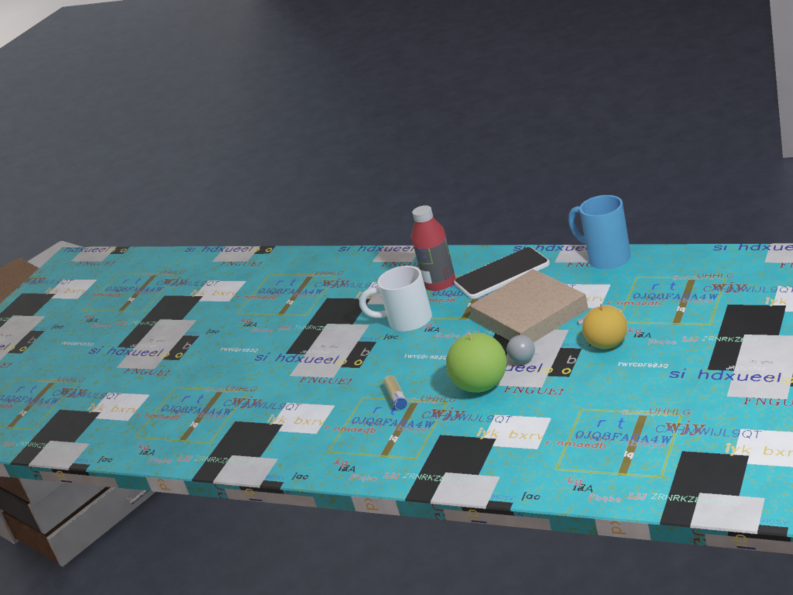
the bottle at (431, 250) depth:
1.98 meters
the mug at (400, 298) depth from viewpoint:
1.91 meters
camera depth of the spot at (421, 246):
1.98 meters
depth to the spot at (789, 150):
3.94 meters
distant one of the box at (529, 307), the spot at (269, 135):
the spot at (269, 135)
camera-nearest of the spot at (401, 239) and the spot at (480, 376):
the spot at (480, 376)
